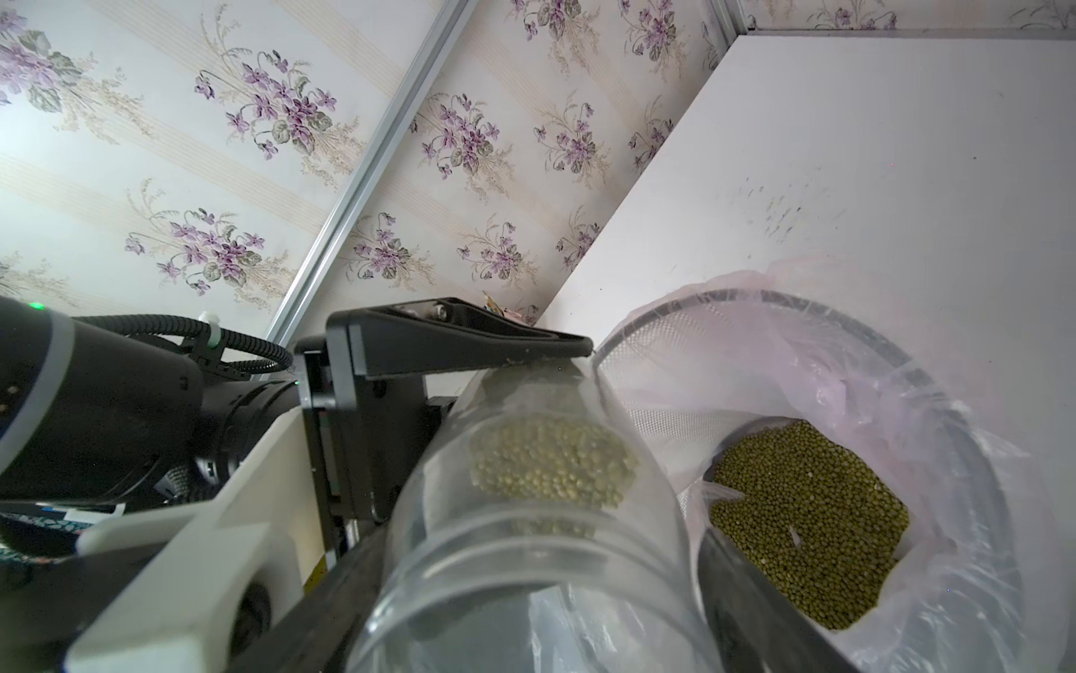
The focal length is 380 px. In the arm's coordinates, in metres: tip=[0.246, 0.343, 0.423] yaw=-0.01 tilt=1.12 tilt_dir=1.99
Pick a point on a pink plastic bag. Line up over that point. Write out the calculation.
Pink plastic bag: pixel (873, 373)
Where the gripper would land: (819, 553)
Offset right in the image: about 0.080 m
Offset up in the image: about 0.073 m
Image right, in the arm's axes = (cos(yaw), sin(yaw)) = (cos(-0.01), sin(-0.01)) = (1.000, -0.010)
Image up, in the arm's axes = (-sin(yaw), cos(yaw)) = (0.010, 1.000)
Move = offset right * image right + offset up * image up = 0.080 * (1.000, -0.010) + 0.073 * (0.010, 1.000) = (0.081, 0.072) m
New position = tip + move = (0.246, 0.343) + (0.081, 0.072) = (0.327, 0.415) m
Length of the move = sqrt(0.081^2 + 0.072^2) = 0.108 m
Lined up before moving (within 0.02 m)? 0.108 >= 0.02, so no
